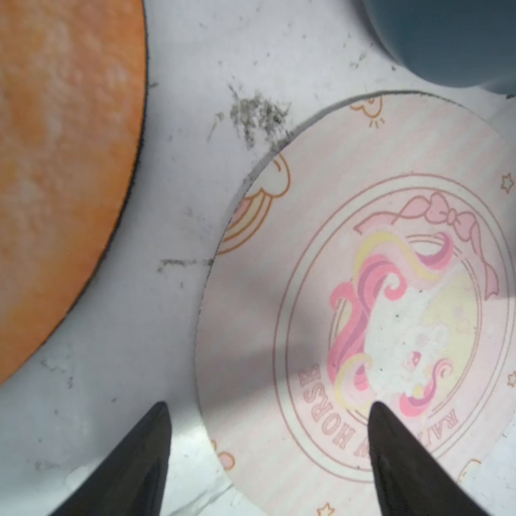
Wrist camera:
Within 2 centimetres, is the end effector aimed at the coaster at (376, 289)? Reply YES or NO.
NO
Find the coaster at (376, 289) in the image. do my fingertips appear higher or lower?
lower
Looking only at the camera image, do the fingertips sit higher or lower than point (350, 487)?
higher
